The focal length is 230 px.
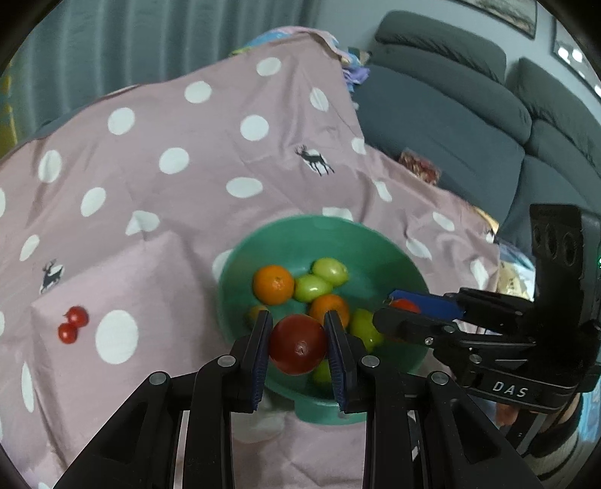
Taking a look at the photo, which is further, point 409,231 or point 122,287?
point 409,231

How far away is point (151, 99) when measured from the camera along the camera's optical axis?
38.5 centimetres

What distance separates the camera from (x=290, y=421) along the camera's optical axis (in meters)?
0.153

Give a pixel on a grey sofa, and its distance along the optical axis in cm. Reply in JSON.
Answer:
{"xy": [470, 111], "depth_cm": 52.2}

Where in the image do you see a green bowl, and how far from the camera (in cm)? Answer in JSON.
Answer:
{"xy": [259, 247], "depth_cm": 24.8}

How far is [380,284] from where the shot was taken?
0.277 metres

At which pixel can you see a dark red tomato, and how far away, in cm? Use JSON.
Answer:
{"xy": [298, 343], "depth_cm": 9.7}

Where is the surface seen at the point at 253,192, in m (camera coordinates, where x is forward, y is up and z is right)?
(0.409, 0.095, -0.086)

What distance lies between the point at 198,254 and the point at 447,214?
0.591 metres

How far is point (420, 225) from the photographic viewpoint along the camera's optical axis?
1.480 ft

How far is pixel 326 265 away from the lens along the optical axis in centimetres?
27.9

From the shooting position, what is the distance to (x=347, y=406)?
0.061 meters

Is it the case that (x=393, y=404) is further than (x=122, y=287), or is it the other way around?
(x=122, y=287)

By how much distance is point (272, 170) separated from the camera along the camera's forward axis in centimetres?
47.1

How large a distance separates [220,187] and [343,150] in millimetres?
337

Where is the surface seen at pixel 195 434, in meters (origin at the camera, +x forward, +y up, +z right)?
(0.041, -0.049, -0.027)

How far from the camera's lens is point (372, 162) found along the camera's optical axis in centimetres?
59.9

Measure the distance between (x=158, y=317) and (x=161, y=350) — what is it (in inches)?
1.53

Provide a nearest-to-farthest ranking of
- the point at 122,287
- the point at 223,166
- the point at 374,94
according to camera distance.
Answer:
the point at 122,287, the point at 223,166, the point at 374,94

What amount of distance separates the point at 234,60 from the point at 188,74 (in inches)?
5.02

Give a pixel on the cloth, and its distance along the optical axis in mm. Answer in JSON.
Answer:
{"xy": [168, 168], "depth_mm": 417}
